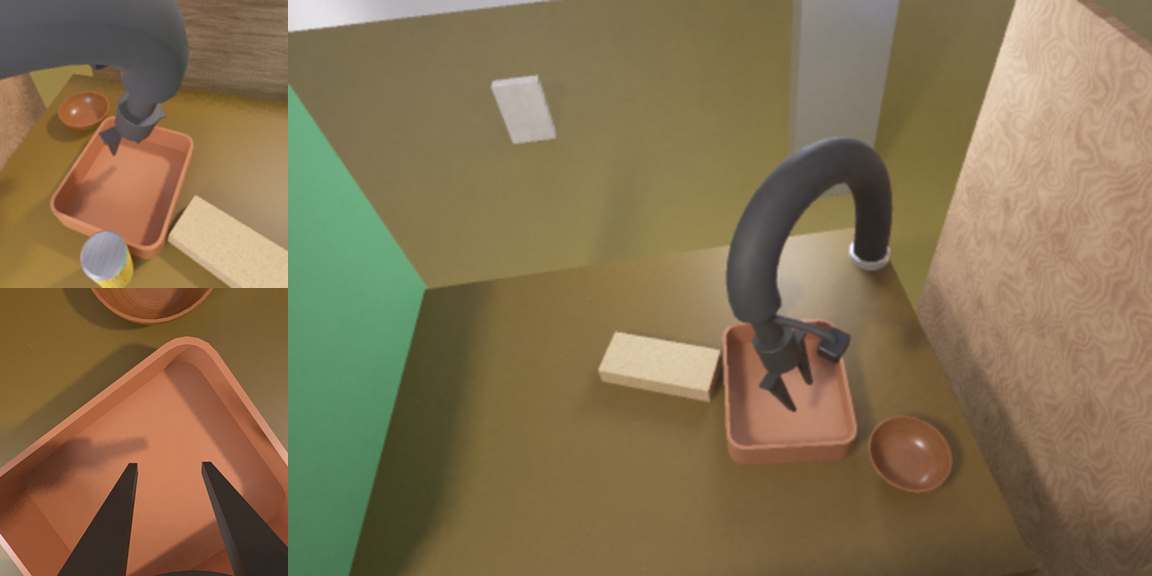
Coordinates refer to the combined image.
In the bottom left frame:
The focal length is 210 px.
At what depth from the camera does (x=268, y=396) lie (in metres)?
0.23

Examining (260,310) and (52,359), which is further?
(52,359)

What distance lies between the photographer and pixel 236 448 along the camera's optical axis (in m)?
0.24

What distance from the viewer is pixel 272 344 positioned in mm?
227

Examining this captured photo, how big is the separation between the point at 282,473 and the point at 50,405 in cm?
26.7

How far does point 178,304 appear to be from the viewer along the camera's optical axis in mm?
229

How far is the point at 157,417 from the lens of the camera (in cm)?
24.6

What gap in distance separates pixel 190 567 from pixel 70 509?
162 mm

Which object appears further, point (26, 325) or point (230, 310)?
point (26, 325)

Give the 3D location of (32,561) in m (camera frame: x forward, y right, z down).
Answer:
(0.223, -0.112, 0.130)

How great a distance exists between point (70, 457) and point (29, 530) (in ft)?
0.29

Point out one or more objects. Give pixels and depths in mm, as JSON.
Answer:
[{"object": "bin", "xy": [169, 449], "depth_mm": 247}]

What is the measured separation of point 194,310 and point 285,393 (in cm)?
13.7

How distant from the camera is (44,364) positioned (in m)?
0.26

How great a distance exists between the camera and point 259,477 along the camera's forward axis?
0.24 metres

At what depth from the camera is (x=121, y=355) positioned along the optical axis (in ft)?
0.82

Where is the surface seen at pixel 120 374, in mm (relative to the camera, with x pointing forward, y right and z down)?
(251, -27, -68)
